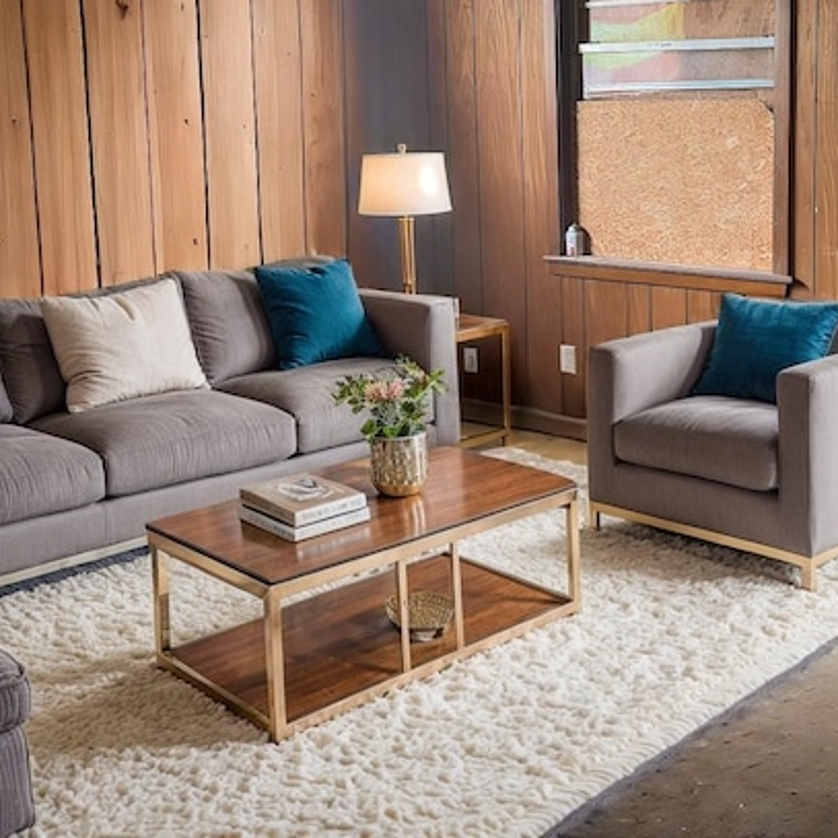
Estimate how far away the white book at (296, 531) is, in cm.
342.0
